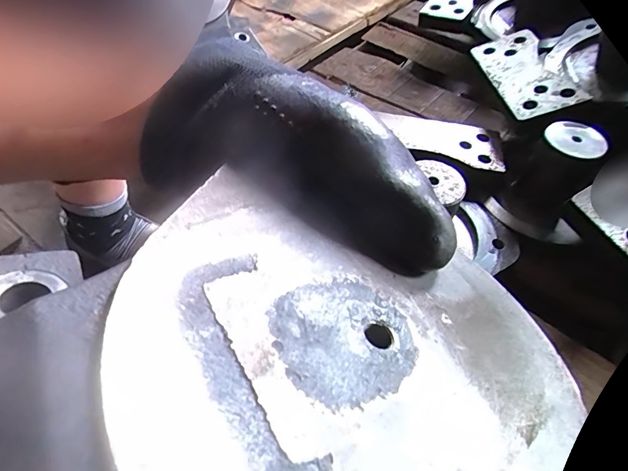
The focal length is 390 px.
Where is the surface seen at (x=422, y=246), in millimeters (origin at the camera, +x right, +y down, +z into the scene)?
(37, 4, 133)

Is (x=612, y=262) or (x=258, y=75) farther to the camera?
(x=612, y=262)

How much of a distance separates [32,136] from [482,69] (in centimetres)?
40.5

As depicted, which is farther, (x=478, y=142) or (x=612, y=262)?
(x=478, y=142)

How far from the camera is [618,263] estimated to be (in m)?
0.288

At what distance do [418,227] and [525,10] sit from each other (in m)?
0.535

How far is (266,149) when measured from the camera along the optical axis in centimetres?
14.8

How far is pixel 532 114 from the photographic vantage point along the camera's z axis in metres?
0.351

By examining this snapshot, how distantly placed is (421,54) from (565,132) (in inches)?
11.20

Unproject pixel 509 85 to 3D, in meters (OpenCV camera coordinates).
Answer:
(0.188, -0.144, 0.377)

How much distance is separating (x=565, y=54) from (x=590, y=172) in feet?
0.571

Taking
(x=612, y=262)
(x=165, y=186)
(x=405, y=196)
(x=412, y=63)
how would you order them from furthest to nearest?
(x=412, y=63) → (x=612, y=262) → (x=165, y=186) → (x=405, y=196)

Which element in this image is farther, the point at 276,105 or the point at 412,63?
the point at 412,63

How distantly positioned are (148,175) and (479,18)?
51.3 centimetres

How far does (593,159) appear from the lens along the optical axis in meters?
0.302

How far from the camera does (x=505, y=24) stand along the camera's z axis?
0.482 metres

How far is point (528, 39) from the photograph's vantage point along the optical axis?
0.395 metres

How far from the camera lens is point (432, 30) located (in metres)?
0.526

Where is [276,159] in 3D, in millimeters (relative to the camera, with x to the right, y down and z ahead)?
(-14, -28, 148)

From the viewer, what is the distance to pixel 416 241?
0.134 metres

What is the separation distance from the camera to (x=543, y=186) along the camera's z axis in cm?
33.3

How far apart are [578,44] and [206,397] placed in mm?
473

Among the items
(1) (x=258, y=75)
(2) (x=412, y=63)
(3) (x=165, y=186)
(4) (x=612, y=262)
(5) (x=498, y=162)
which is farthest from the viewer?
(2) (x=412, y=63)
